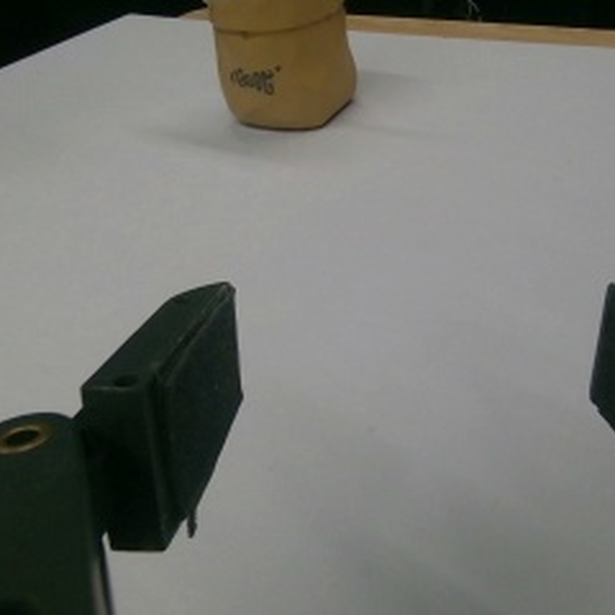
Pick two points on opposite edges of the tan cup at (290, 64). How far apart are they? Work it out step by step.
Physical size ~ 7.8 cm
Opposite edges: (219, 64), (352, 64)
Size in pixels = 352 - 219 = 133 px
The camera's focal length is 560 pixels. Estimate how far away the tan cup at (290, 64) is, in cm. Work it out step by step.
Distance from the camera = focal length * physical size / size in pixels = 560 * 7.8 / 133 = 32.8 cm
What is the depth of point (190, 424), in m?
0.078
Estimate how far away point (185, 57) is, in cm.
47.7
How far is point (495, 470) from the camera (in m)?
0.156
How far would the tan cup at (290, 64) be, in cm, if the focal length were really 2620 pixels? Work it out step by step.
Distance from the camera = focal length * physical size / size in pixels = 2620 * 7.8 / 133 = 153.7 cm
